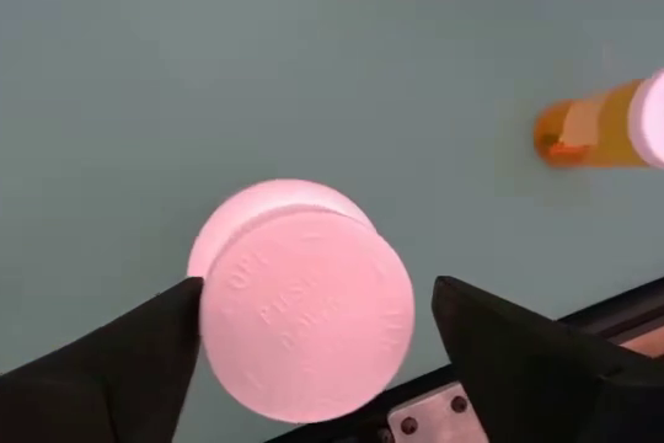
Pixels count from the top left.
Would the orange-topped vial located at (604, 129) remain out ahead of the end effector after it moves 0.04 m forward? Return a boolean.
True
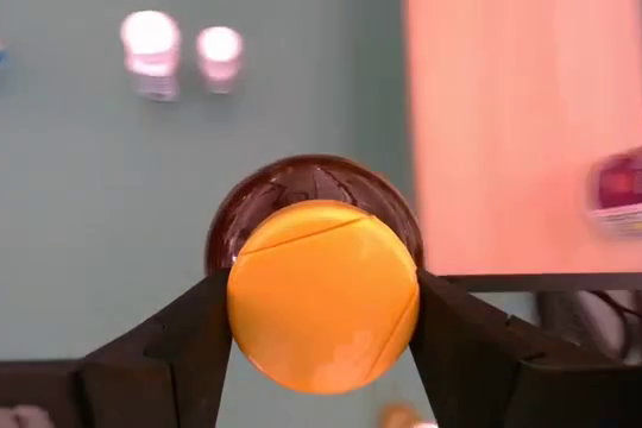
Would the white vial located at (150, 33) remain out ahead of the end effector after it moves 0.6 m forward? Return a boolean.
False
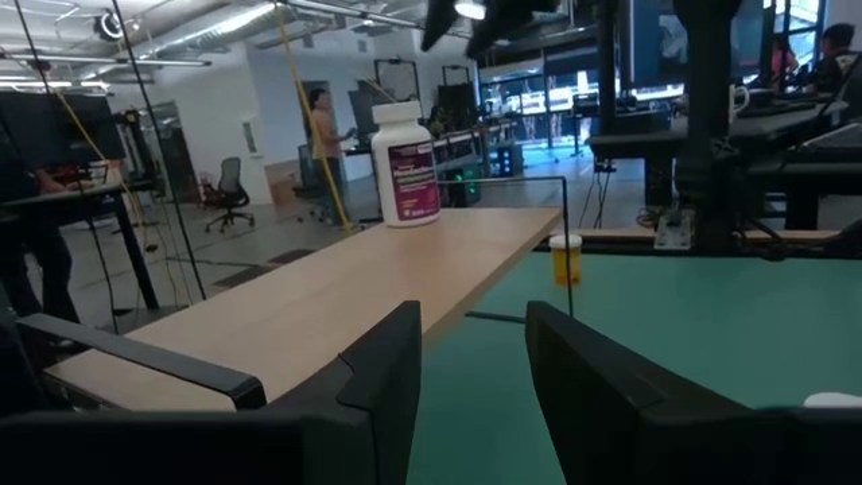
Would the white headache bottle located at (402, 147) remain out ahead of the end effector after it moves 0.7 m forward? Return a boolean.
False
